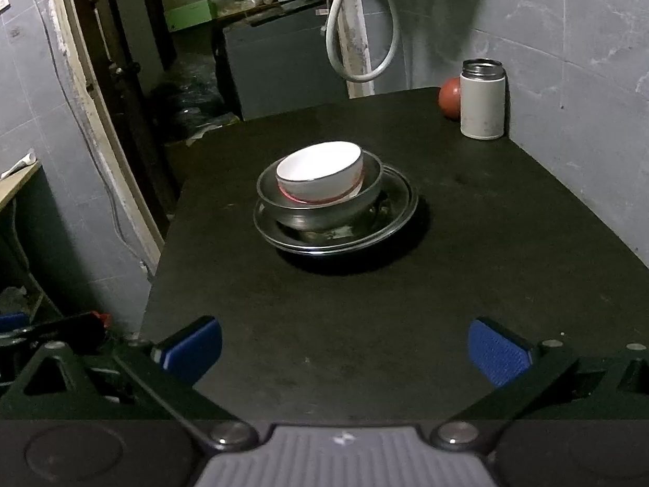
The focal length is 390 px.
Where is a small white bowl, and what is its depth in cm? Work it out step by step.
Pixel: (327, 171)
Edge pixels: (277, 179), (362, 167)
Span in pixels = √((362 - 277)² + (179 - 167)²) = 86 px
Real span ≈ 8.2 cm
Depth = focal length · real span / span in pixels = 390 · 8.2 / 86 = 37.2 cm
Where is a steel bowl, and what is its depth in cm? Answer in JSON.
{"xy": [292, 214], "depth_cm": 35.3}
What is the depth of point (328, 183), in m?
0.35
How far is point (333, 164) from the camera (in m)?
0.37
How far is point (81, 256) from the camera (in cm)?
107.7
